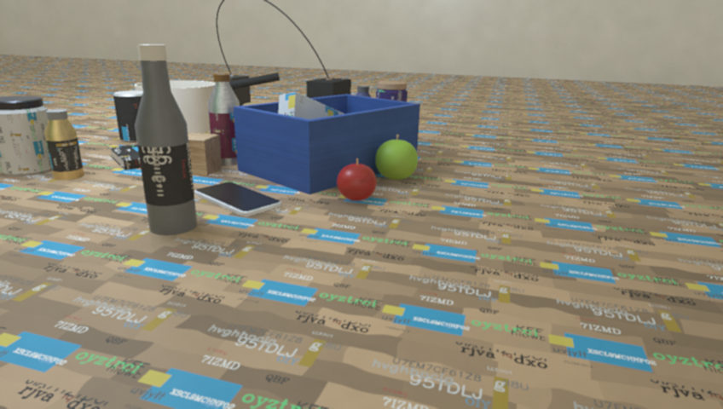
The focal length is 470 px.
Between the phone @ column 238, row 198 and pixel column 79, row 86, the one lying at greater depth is pixel column 79, row 86.
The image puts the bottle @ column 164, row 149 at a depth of 56.8 cm.
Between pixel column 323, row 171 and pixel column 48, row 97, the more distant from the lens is pixel column 48, row 97.
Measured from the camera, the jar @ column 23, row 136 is 80.7 cm away.
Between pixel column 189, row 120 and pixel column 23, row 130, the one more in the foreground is pixel column 23, row 130.
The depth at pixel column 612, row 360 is 38.9 cm.
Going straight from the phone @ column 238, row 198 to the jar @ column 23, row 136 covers 41.5 cm.
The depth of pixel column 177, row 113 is 57.5 cm.
